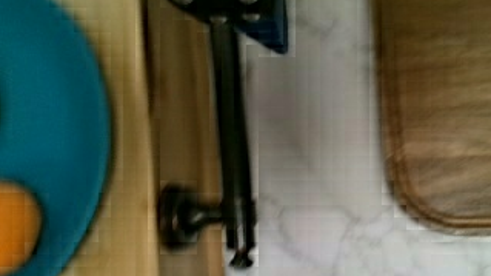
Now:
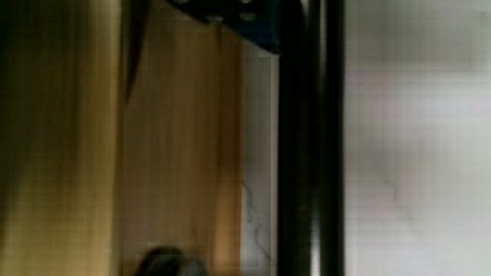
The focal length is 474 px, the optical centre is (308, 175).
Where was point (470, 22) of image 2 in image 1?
[334, 52]
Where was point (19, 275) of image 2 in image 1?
[119, 186]
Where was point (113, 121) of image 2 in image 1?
[146, 129]
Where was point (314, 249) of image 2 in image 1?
[234, 174]
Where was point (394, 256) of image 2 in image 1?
[302, 186]
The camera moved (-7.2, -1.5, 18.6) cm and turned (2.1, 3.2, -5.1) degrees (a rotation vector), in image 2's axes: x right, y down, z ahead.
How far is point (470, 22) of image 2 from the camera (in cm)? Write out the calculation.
Same point in image 1: (334, 52)
Lens distortion: small
Without the rotation = (334, 52) rotated by (-2.1, -3.2, 5.1) degrees = (317, 72)
Shift in x = 317 − 470 = -153 px
Pixels from centre = 317 − 308 = 9 px
Depth = (focal length × move right − pixels from centre × move ahead) ÷ shift = (474 × (-7.2) − 9 × 18.6) ÷ (-153) = (-3412.8 − 167.4) ÷ (-153) = -3580.2 ÷ (-153) = 23.4 cm
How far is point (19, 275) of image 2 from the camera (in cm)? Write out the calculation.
Same point in image 1: (119, 186)
Lens distortion: small
Without the rotation = (119, 186) rotated by (-2.1, -3.2, 5.1) degrees = (86, 185)
Shift in y = 185 − 275 = -90 px
Pixels from centre = 185 − 175 = 10 px
Depth = (focal length × move down − pixels from centre × move ahead) ÷ shift = (474 × (-1.5) − 10 × 18.6) ÷ (-90) = (-711 − 186) ÷ (-90) = -897 ÷ (-90) = 10.0 cm
